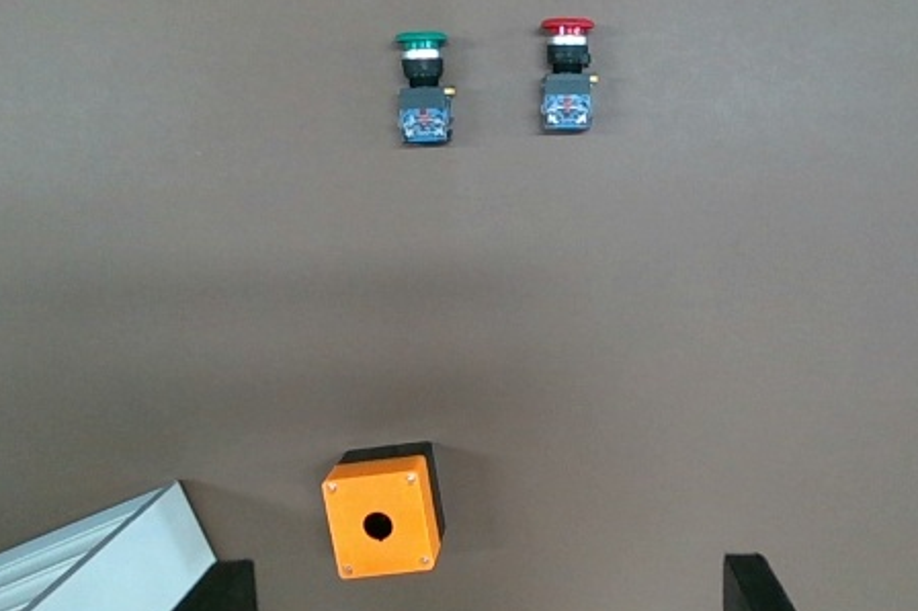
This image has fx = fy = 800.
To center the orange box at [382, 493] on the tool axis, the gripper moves 0.10 m to the left and 0.14 m down.
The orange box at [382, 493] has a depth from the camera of 0.58 m.
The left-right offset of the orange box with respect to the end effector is 0.10 m to the left.
